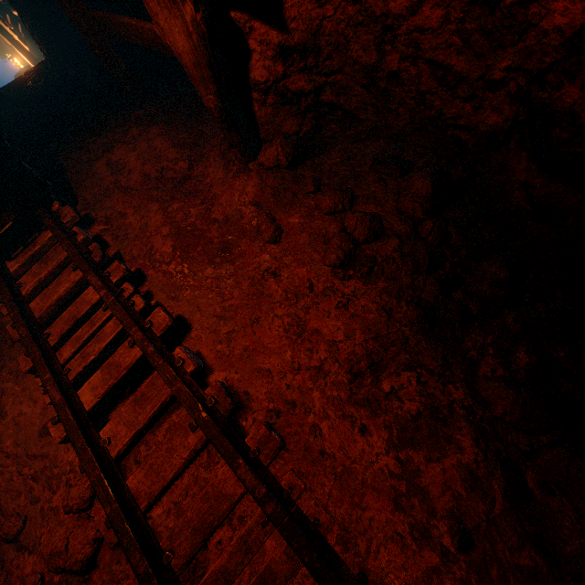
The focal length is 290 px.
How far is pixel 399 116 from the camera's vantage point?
221cm

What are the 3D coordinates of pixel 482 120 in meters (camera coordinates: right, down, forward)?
(1.19, -1.09, 1.84)

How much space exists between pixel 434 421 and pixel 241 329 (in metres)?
1.43

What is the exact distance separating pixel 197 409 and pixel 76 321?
5.05ft

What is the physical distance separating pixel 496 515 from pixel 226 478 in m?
1.39

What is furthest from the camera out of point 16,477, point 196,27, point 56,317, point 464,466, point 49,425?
point 56,317

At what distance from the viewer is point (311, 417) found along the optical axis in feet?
5.89

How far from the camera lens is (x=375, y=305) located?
203cm

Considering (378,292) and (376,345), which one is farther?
(378,292)

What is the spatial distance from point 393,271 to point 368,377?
2.56 feet

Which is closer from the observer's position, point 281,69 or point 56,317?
point 281,69

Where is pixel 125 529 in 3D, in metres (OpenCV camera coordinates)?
(-0.95, 1.35, 1.66)

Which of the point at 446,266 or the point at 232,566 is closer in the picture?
the point at 232,566

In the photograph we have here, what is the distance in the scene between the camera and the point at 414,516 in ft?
4.68

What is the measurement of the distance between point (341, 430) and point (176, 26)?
269 centimetres

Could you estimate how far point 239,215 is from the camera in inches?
106

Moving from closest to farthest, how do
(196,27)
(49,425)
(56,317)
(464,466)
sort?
(464,466), (196,27), (49,425), (56,317)

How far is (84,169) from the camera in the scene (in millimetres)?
3811

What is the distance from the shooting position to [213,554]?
1617 mm

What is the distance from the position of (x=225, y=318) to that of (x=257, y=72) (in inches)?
76.3

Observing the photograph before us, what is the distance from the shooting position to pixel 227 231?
107 inches

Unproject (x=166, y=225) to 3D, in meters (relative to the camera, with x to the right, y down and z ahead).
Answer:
(-1.28, -0.69, 2.99)

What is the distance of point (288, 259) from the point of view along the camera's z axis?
7.86 ft
